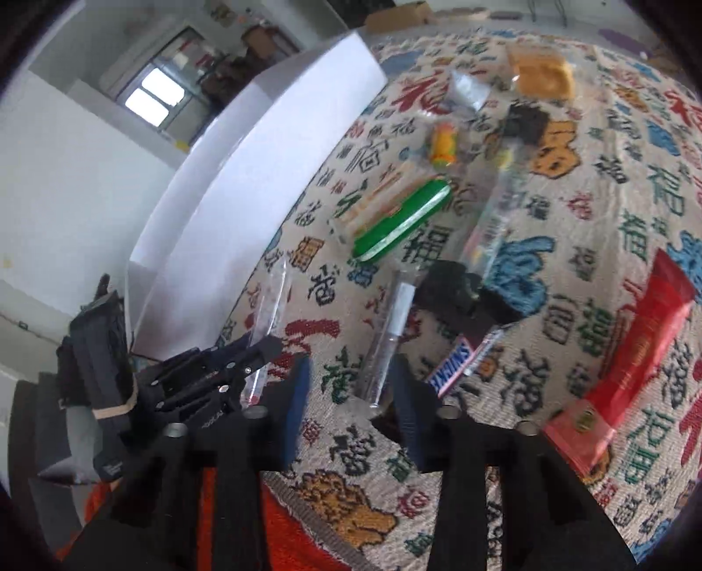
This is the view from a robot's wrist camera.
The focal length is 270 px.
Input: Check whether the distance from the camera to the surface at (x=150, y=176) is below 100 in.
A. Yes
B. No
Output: A. Yes
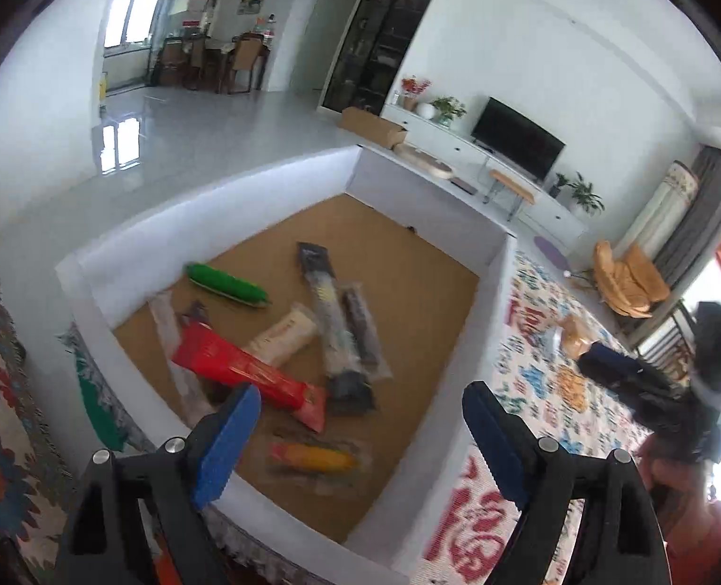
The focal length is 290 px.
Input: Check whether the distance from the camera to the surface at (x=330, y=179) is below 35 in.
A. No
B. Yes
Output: B. Yes
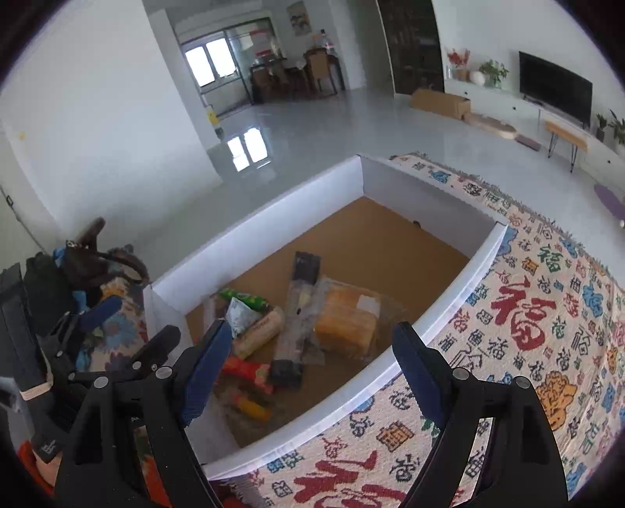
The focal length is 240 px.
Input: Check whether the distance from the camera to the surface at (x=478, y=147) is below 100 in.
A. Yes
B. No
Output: A. Yes
